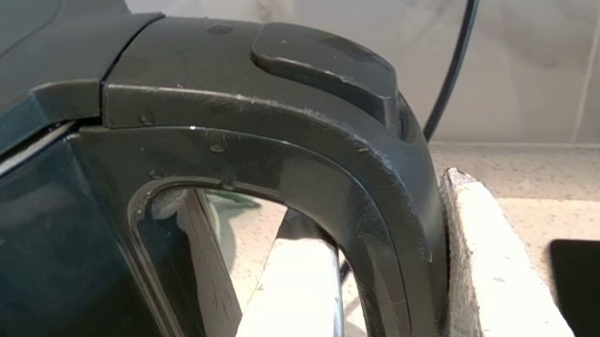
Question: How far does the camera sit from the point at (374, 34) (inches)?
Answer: 15.8in

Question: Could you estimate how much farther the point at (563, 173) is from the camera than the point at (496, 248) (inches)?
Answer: 12.5in

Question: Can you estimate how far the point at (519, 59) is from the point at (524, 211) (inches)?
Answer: 4.6in

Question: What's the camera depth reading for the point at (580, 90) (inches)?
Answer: 15.3in

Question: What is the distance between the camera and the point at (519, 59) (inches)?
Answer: 15.2in

